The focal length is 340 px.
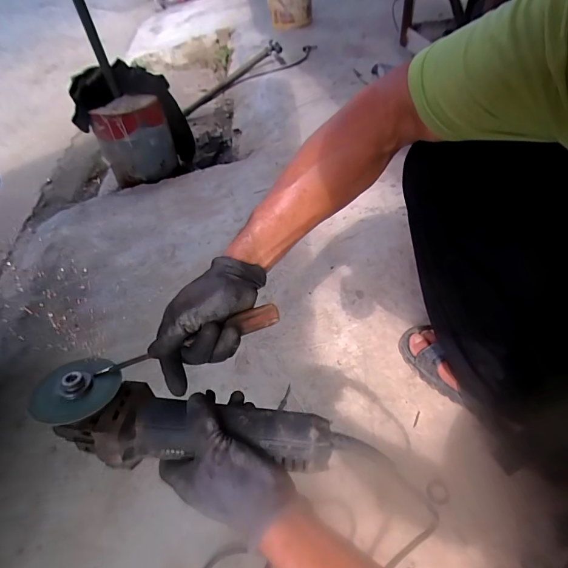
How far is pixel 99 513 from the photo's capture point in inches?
21.99

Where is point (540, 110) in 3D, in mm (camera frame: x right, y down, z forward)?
(185, -125, 249)

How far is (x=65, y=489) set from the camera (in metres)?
0.597

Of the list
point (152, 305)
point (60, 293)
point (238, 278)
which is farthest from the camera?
point (60, 293)

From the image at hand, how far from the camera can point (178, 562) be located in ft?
1.651

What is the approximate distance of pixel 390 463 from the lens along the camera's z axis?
52.9cm

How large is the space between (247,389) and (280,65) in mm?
1779

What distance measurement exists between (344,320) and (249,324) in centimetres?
37.1

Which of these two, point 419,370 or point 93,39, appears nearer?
point 419,370

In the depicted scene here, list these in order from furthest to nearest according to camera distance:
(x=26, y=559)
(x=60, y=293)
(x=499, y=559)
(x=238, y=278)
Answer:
1. (x=60, y=293)
2. (x=26, y=559)
3. (x=499, y=559)
4. (x=238, y=278)

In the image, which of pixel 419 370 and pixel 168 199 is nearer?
pixel 419 370

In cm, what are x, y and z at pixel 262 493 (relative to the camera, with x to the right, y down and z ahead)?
(-1.8, 17.3, 28.4)

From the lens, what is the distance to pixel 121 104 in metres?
1.186

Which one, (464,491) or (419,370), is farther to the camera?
(419,370)

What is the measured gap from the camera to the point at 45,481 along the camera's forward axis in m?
0.619

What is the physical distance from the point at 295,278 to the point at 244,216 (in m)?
0.347

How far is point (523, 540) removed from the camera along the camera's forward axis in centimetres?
46.5

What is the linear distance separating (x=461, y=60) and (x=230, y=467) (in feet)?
1.220

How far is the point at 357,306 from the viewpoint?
2.414ft

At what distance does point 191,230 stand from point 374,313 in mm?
613

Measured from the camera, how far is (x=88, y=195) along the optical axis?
150.9cm

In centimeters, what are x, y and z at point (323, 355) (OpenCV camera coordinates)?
(7.7, 14.1, 67.7)

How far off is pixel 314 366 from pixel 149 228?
71.9cm
